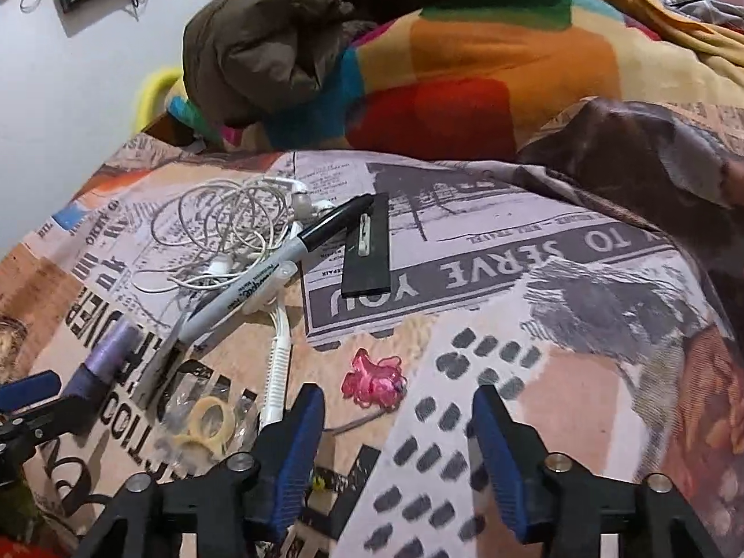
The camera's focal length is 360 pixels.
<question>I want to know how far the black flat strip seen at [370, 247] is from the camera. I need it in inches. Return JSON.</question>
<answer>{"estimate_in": 7.5}</answer>
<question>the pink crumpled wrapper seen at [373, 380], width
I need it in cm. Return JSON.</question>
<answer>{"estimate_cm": 2.7}</answer>
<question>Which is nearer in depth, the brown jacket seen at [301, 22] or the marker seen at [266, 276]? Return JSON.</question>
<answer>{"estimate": "marker"}</answer>
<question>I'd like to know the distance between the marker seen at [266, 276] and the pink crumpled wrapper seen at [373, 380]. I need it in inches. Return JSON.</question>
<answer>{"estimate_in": 3.1}</answer>
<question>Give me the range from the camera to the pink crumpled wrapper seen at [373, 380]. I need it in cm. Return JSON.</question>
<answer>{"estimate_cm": 15.1}</answer>
